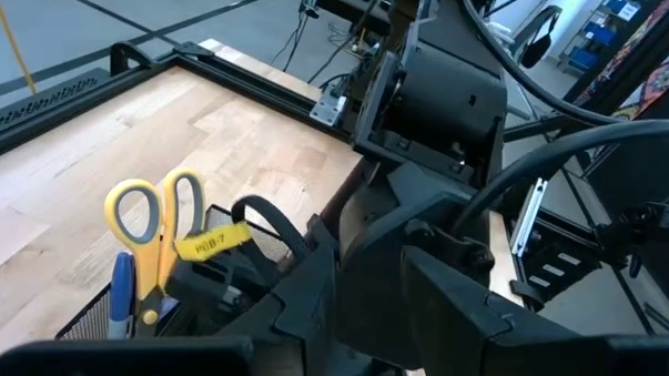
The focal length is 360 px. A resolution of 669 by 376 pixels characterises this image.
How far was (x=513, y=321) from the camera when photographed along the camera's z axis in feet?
0.202

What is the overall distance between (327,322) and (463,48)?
18.0 centimetres

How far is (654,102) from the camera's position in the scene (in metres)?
2.971

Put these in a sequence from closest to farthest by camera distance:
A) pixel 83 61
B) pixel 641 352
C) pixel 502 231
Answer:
pixel 641 352 → pixel 502 231 → pixel 83 61

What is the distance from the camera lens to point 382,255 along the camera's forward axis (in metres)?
0.139

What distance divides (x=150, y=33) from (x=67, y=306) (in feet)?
8.838

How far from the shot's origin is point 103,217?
1.311 ft

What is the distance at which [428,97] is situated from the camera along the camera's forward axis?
0.186 metres

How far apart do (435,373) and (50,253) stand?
0.406m

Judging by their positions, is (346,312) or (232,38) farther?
(232,38)

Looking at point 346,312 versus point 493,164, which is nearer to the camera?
point 346,312

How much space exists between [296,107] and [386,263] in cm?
61.3

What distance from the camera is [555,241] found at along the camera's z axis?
0.732m

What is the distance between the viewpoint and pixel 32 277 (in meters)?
0.326

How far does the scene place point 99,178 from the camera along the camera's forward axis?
43.6 centimetres

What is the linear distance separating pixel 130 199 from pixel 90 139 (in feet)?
0.398

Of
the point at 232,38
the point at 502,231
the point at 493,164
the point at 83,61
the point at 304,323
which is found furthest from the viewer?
the point at 232,38

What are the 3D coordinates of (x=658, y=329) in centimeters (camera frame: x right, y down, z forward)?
(190.2, 83.5, 208.9)

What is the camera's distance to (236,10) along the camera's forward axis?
3.385m

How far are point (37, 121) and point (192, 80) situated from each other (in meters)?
0.276

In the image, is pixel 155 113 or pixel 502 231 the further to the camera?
pixel 502 231

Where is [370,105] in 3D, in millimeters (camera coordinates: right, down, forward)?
(18, -41, 183)

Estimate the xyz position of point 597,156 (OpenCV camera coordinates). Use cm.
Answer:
(247.7, -29.1, 337.8)
